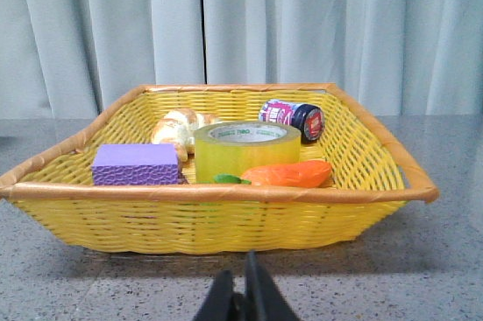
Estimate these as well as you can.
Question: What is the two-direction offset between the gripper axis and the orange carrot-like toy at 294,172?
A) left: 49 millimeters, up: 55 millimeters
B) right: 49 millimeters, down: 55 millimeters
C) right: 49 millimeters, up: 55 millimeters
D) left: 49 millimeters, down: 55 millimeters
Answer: B

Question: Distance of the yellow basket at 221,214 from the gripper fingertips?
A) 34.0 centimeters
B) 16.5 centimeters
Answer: B

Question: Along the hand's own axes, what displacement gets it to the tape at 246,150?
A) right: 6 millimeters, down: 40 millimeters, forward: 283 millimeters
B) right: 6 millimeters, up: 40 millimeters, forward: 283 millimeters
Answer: A

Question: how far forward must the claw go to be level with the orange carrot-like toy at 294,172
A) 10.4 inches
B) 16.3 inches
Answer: A

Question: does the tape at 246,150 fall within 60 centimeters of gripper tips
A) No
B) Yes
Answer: B

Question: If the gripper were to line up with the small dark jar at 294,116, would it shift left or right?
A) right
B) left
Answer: A

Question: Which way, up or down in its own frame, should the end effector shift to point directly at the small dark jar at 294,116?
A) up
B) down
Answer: B

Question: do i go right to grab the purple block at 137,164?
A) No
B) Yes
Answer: A

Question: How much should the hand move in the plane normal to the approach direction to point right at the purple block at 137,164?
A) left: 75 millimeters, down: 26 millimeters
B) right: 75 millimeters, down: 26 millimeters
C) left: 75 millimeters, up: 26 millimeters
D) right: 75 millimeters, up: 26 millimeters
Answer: A

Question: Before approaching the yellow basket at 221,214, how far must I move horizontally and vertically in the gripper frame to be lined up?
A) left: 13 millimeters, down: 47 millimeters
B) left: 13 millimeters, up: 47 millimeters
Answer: A

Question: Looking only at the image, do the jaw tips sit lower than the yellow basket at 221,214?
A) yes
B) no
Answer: A

